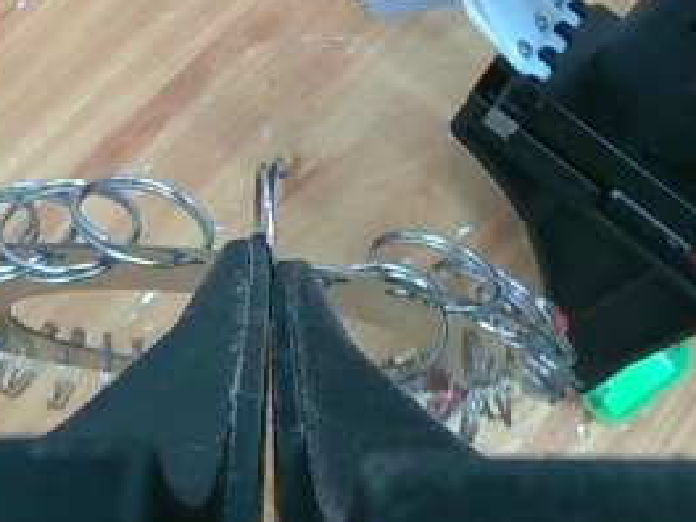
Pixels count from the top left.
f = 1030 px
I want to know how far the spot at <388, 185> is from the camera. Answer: about 41.9 cm
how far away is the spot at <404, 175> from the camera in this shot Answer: about 42.1 cm
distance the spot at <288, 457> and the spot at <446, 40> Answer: about 38.5 cm
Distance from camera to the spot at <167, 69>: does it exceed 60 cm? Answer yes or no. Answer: no
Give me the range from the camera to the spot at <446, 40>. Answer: about 44.5 cm
